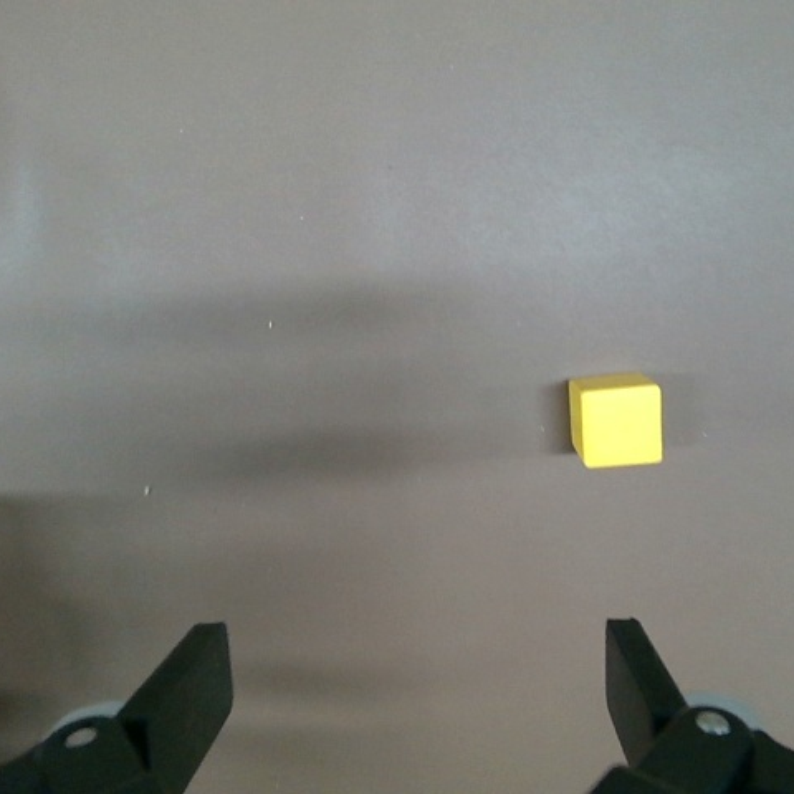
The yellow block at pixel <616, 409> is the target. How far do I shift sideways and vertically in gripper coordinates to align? 10.9 cm right / 2.6 cm up
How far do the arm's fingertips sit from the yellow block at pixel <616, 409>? ~26.2 cm
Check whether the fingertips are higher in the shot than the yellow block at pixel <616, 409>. no
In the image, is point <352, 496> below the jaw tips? no
